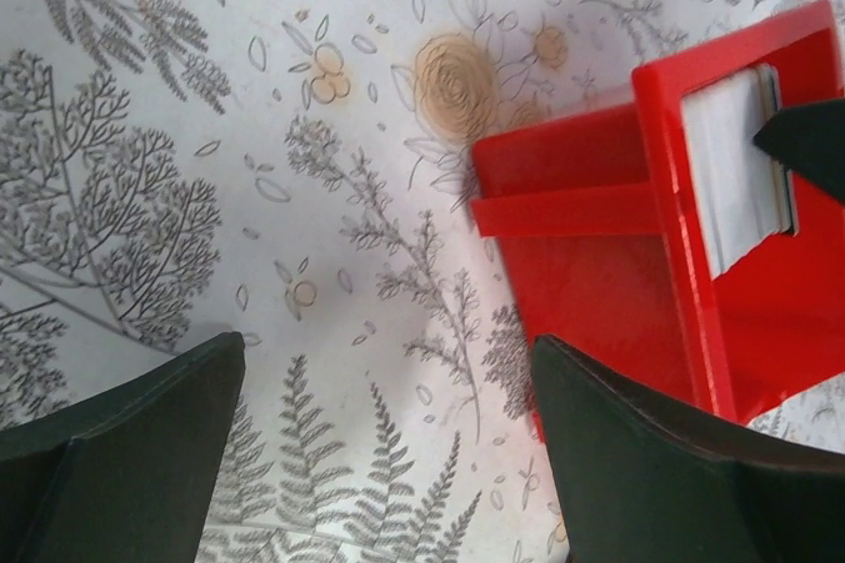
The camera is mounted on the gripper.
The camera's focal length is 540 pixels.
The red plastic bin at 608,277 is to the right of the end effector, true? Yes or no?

Yes.

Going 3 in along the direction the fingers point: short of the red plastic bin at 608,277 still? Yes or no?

No.

